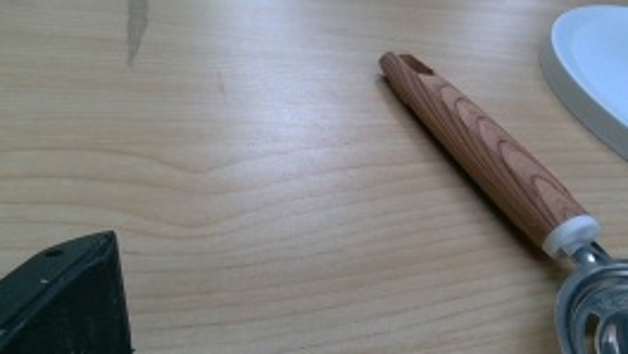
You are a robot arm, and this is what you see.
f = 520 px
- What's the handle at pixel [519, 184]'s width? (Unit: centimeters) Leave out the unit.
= 2.0
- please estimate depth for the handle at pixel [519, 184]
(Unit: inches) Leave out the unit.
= 6.8
